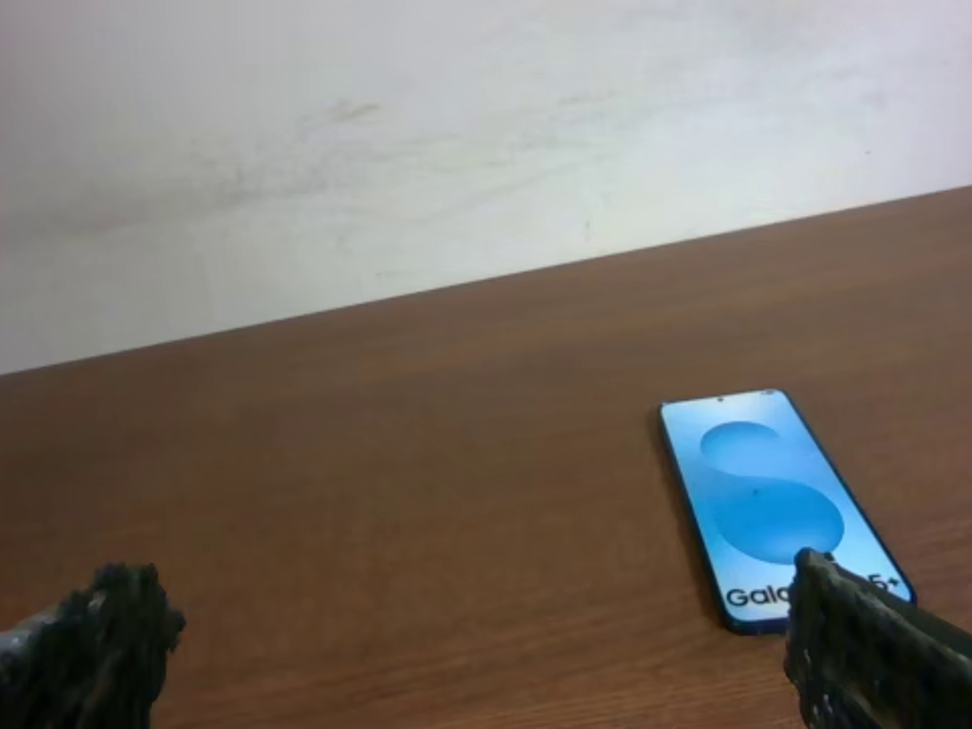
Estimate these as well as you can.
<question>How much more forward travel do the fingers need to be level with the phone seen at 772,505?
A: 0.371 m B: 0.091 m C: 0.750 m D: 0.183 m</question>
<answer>D</answer>
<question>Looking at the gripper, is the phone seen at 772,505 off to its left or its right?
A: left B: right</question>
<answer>B</answer>
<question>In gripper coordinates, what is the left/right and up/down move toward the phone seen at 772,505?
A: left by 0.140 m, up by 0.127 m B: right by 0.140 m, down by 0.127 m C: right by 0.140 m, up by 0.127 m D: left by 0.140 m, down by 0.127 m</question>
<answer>B</answer>
